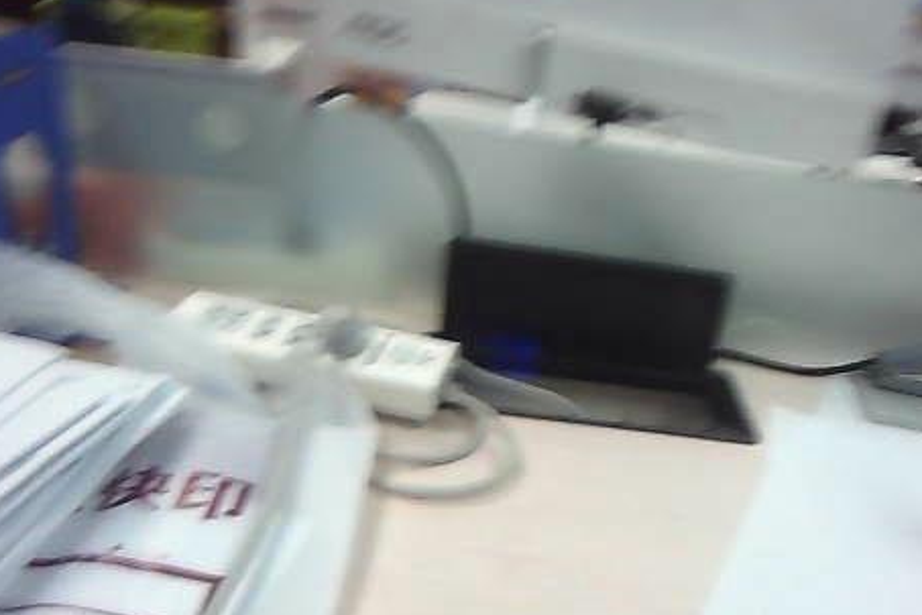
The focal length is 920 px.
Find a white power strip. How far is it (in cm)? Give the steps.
Location: (401, 371)
Edges: (182, 321), (445, 384)
Size in the image = sqrt((445 - 182)**2 + (384 - 321)**2) = 270 px
True size ~ 18.6 cm
Distance = focal length * true size / size in the image = 920 * 18.6 / 270 = 63.4 cm
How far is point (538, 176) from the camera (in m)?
0.740
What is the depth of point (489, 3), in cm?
85.8
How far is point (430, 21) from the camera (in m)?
0.877
